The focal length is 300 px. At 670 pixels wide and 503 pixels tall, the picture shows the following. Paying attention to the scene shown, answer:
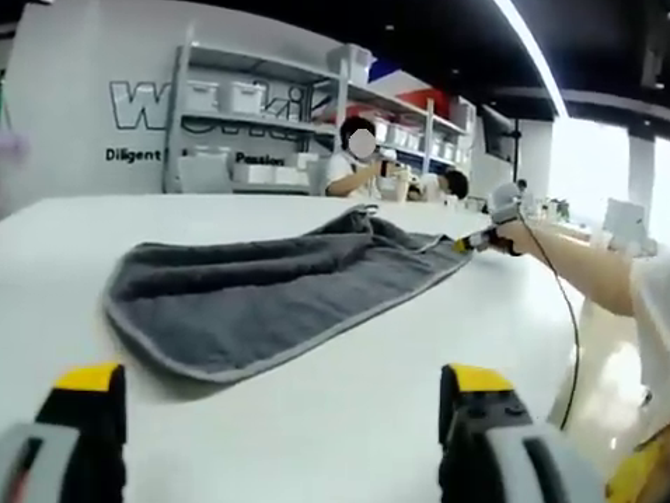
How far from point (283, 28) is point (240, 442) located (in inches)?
141.07

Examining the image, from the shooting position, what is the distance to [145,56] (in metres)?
1.794

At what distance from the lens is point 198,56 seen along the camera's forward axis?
1869mm

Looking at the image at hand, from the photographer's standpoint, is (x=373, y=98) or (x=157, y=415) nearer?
(x=157, y=415)

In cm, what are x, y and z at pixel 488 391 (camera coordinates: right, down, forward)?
(5.6, 5.0, 8.7)

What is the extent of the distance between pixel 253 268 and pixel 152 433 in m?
0.227

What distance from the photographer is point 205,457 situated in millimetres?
118

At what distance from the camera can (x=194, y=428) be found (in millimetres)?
136

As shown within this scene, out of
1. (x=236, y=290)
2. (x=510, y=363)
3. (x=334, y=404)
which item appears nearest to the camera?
(x=334, y=404)

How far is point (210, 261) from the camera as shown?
1.208ft

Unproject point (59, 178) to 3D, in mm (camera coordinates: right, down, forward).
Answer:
(-2303, -590, 1618)

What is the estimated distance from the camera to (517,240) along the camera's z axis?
512 mm

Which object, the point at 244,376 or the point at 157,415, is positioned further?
the point at 244,376

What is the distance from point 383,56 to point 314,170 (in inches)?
117.14

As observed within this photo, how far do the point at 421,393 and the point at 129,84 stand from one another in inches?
113.77

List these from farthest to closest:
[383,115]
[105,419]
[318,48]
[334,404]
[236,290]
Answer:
[383,115], [318,48], [236,290], [334,404], [105,419]

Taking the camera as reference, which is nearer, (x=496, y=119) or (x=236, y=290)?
(x=236, y=290)

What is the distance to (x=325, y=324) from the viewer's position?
10.79 inches

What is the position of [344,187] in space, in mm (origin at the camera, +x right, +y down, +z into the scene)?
(55, -368, 1670)

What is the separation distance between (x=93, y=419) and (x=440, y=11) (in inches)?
149.32

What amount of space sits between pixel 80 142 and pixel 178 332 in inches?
104.88

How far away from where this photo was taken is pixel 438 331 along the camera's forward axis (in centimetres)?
28.9

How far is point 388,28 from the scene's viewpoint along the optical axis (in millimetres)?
2770
